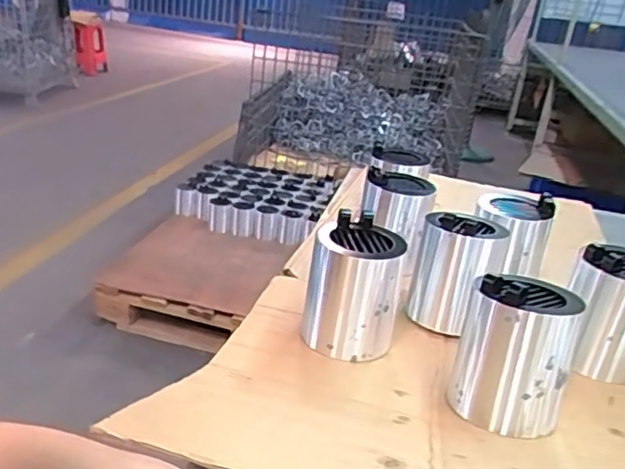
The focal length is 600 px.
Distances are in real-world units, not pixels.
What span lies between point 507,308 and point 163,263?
5.782 feet

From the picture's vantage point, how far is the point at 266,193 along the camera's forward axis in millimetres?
2521

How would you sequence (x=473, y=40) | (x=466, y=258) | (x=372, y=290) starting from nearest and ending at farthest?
(x=372, y=290) < (x=466, y=258) < (x=473, y=40)

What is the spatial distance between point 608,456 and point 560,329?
0.367 feet

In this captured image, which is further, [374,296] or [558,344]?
[374,296]

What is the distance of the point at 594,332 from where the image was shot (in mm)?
591

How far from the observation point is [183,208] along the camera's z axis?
253.6 cm

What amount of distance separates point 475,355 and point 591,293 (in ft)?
0.526

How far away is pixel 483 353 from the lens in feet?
1.623

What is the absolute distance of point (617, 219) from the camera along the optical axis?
114.4 cm

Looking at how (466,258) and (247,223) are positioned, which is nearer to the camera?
(466,258)

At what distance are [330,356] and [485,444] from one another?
6.67 inches

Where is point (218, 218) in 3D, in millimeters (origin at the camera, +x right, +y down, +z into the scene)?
(-384, -62, 2410)

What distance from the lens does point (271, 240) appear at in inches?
92.16

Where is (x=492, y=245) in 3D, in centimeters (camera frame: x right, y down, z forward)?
(18.0, 1.2, 61.3)

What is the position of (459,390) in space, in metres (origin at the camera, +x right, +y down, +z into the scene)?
(0.125, 0.135, 0.519)

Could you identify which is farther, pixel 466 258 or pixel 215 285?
pixel 215 285

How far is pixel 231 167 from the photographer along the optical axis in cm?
275.5

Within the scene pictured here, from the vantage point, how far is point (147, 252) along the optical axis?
2140mm

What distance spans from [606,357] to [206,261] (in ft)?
5.505

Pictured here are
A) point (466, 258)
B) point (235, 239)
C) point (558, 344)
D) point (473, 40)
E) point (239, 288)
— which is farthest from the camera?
point (473, 40)

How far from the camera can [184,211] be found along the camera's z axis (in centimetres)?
254.3

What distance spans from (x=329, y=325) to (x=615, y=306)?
26.8 centimetres
